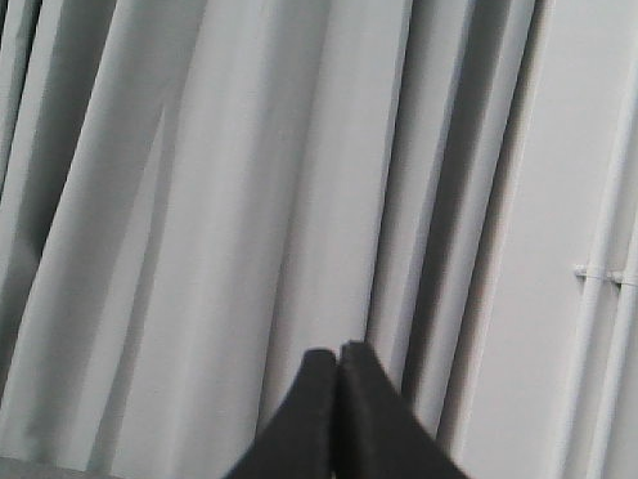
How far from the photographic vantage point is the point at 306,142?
0.804 metres

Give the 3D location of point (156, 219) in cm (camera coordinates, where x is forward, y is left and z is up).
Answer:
(79.2, 20.2, 2.5)

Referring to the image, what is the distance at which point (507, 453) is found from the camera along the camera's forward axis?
755 millimetres

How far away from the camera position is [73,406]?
769 millimetres

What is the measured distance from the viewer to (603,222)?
0.700m

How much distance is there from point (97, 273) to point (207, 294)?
134 mm

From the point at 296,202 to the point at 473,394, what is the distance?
12.51 inches

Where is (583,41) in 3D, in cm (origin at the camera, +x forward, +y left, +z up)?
(72.7, -31.1, 23.2)

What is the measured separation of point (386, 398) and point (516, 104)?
731 millimetres

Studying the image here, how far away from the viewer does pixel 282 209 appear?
0.781 metres

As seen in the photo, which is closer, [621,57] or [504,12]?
[621,57]

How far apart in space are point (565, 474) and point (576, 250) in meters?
0.263

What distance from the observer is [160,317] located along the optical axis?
0.785 m

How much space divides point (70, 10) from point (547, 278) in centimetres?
63.5

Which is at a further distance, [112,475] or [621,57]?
[112,475]

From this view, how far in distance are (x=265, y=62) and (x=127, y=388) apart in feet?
1.404

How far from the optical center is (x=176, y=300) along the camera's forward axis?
784mm

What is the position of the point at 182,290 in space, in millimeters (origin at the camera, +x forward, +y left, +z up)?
(784, 168, -62)

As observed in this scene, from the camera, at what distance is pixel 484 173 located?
29.46 inches

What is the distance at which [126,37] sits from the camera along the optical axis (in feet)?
2.436
